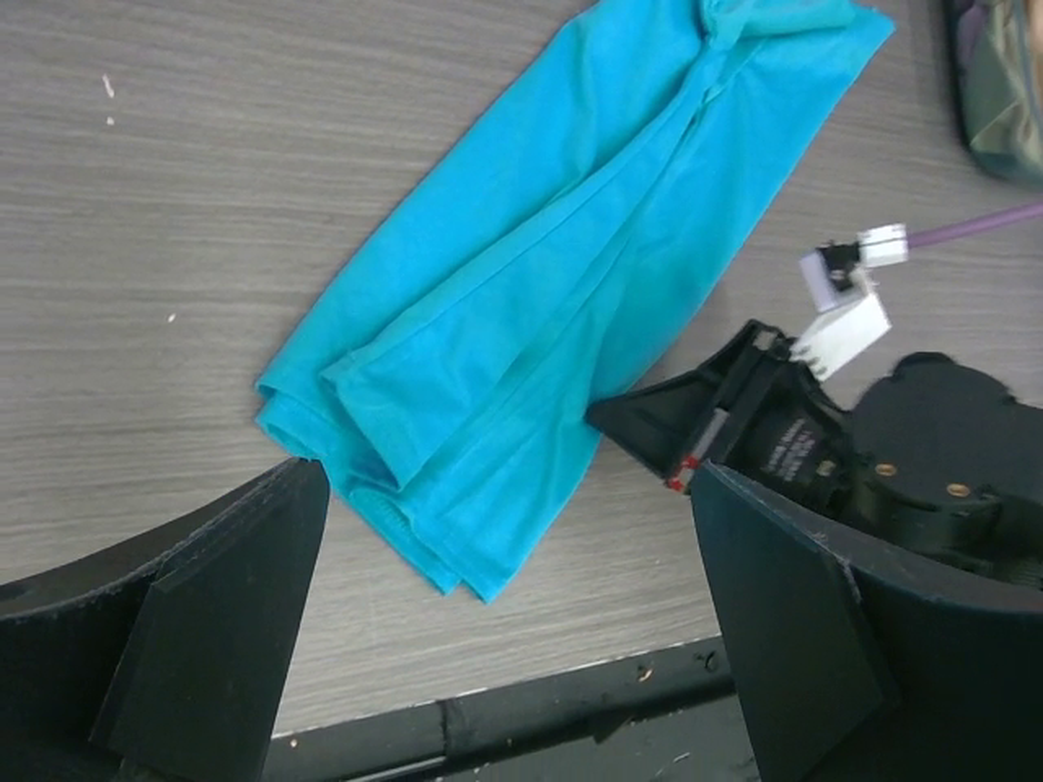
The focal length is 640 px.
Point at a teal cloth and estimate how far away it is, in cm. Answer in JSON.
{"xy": [559, 248], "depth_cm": 38.8}
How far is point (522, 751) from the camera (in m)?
0.383
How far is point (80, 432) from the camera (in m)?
0.300
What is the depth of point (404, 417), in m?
0.340
